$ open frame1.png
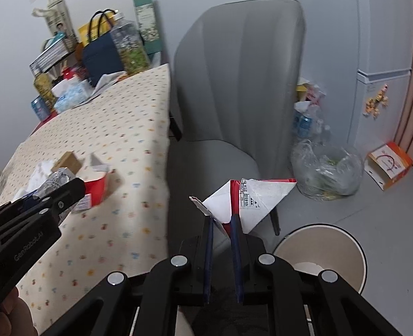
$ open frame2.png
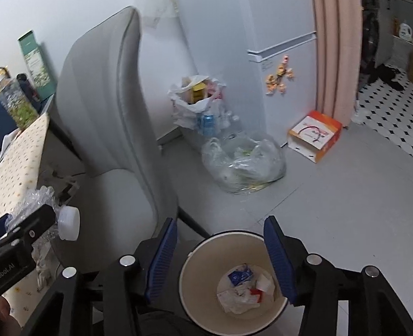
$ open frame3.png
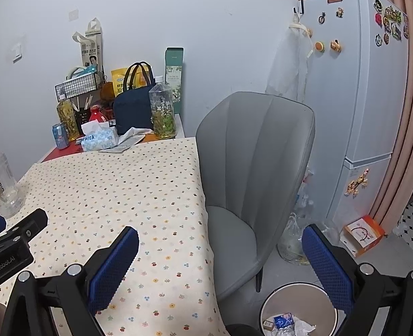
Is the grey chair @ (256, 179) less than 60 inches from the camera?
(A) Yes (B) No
A
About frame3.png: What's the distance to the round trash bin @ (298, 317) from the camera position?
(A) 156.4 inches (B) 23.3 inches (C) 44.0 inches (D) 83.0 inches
B
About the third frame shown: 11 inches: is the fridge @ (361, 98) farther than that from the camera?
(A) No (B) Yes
B
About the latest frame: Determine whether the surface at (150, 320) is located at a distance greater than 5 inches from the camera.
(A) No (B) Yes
B
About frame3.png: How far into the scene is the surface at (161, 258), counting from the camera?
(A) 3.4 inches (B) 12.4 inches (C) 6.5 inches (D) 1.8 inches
B
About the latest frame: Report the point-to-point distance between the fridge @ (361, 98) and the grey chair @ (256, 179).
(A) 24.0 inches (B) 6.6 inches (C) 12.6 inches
A
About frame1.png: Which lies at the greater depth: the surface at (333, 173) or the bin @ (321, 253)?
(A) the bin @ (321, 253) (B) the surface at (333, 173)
B
